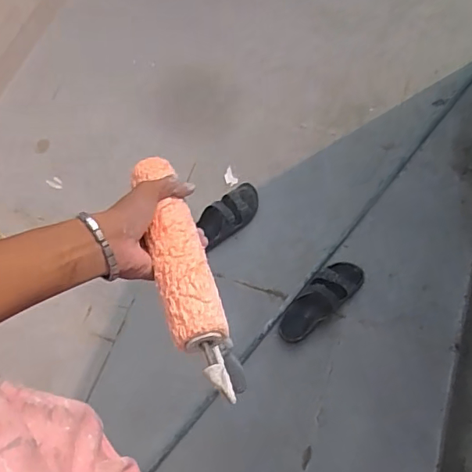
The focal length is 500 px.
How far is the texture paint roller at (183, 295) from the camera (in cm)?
52.4
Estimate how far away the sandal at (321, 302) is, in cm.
140.8
